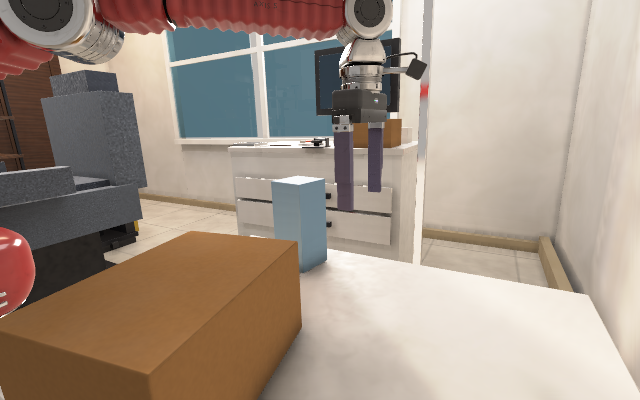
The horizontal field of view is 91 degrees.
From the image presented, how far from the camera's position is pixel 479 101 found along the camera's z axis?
2375mm

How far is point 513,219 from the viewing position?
8.012ft

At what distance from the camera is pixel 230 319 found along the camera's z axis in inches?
9.94

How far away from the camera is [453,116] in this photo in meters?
2.48

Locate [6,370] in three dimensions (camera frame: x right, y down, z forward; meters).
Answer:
(-0.232, 0.126, 0.232)

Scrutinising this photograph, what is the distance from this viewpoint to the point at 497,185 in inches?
96.16

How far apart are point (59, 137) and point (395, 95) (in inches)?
88.02

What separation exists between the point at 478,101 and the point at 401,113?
584 millimetres

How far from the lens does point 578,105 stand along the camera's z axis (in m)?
2.05

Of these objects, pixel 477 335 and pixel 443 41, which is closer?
pixel 477 335

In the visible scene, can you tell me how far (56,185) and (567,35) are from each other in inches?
123.96

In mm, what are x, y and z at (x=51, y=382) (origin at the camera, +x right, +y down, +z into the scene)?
(-184, 125, 215)

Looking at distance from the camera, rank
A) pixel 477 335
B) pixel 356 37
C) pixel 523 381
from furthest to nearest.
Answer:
pixel 356 37 → pixel 477 335 → pixel 523 381

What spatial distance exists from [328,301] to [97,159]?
2097 millimetres

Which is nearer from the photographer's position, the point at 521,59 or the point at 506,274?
the point at 506,274

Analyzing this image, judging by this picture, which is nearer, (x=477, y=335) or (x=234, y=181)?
(x=477, y=335)

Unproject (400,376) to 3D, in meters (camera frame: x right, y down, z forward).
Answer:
(0.083, 0.183, 0.325)

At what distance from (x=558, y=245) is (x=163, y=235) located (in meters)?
3.29

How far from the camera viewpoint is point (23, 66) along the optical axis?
1.386ft

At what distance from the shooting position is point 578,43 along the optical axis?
204.1cm

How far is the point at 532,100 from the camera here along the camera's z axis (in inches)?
87.43

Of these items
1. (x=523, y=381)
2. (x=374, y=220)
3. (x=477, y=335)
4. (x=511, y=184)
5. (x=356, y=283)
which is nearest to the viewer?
(x=523, y=381)

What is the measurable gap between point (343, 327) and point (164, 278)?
22.7 centimetres
